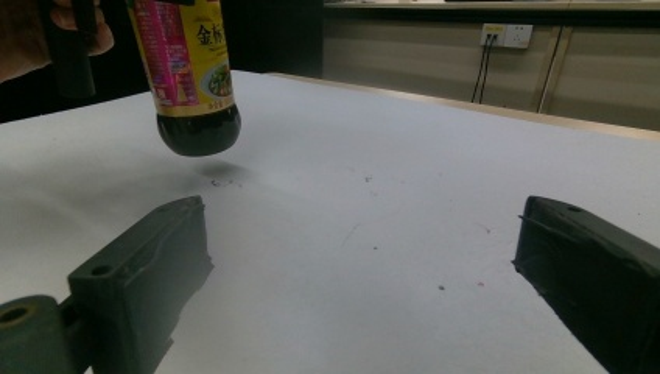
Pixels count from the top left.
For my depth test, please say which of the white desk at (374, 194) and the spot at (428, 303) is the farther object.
the white desk at (374, 194)

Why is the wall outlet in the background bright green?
The outlet isn't green; it is white.

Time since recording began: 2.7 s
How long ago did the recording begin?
2.7 seconds

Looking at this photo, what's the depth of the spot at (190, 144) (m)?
0.268 metres

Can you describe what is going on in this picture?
Two dark gripper fingers reach in from the lower corners over a pale tabletop with a few small marks on it. At the upper left, a dark bottle with a yellow and pink label is in view, with part of a hand near the left edge. A wall outlet with cords plugged in can be seen in the background.

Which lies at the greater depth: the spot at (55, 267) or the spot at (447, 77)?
the spot at (447, 77)

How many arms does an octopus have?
Eight

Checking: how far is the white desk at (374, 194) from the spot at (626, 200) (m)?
0.195 metres

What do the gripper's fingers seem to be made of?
Dark plastic, it seems

